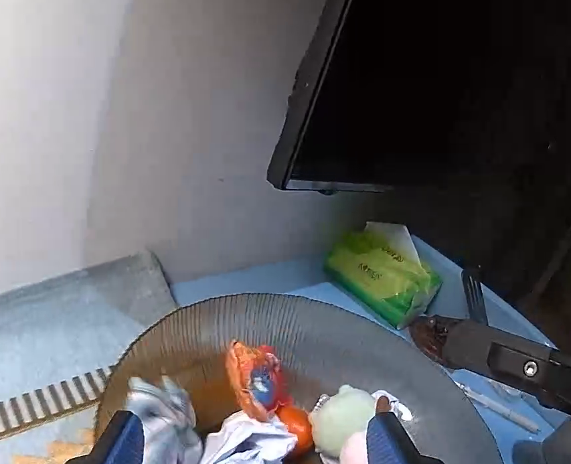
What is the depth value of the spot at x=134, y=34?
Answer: Roughly 25.4cm.
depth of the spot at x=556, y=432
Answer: Roughly 35.2cm.
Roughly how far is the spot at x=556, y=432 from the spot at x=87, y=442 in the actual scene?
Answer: Roughly 47.1cm.
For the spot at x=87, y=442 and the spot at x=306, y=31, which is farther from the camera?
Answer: The spot at x=306, y=31.
